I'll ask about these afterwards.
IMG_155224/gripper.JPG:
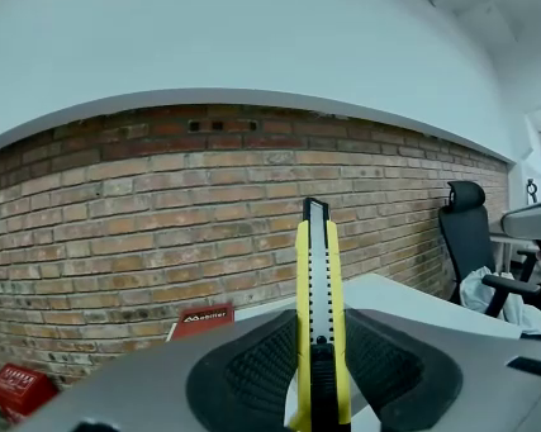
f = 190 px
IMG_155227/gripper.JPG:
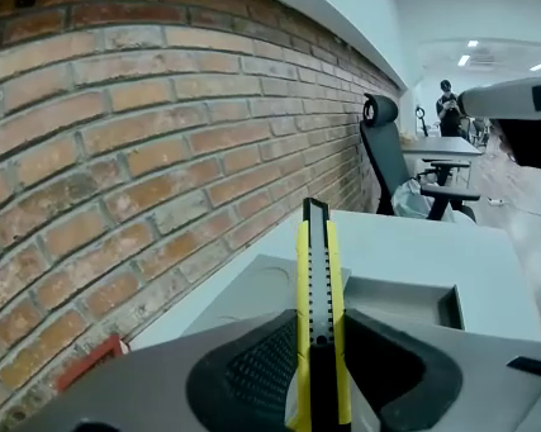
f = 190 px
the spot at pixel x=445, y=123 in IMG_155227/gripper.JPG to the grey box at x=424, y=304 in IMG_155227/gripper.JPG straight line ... 347.7 cm
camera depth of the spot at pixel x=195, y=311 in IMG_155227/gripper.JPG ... 34.3 cm
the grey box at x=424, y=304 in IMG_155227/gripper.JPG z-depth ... 20.1 cm
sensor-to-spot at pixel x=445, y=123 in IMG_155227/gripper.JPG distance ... 203.9 cm
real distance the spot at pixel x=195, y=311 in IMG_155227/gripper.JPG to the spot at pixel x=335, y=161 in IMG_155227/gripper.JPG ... 73.3 cm
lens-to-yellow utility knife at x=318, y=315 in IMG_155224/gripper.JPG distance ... 10.1 cm
